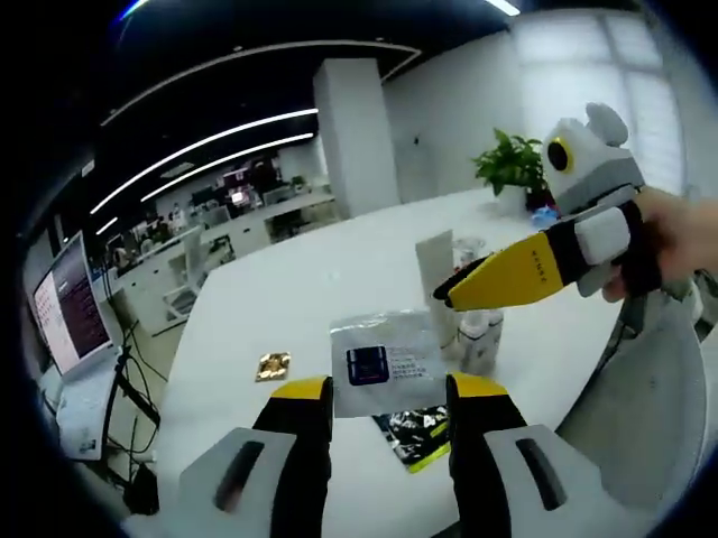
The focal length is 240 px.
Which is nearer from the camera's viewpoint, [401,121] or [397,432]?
[397,432]

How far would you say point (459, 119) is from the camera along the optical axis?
224.9 centimetres

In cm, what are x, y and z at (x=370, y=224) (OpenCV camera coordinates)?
(-5.4, -22.7, 103.4)

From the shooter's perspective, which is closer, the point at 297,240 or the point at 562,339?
the point at 562,339

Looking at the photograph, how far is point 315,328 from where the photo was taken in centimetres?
44.5

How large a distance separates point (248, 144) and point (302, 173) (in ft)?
5.005

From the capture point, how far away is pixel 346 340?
0.459 ft

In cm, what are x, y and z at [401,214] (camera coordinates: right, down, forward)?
(8.7, -29.6, 111.8)

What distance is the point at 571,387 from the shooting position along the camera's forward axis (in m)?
0.219

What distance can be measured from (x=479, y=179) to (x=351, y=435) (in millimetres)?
2784

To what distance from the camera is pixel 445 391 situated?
0.382ft

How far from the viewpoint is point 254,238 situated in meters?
2.046

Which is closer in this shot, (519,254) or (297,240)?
(519,254)

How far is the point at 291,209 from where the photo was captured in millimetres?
2291

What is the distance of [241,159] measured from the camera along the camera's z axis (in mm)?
4123

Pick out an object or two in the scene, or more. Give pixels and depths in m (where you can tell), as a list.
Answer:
- clear sachet (384, 361)
- white tube (435, 269): 0.256 m
- white bench (325, 291): 0.566 m

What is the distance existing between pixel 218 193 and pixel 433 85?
14.240 feet
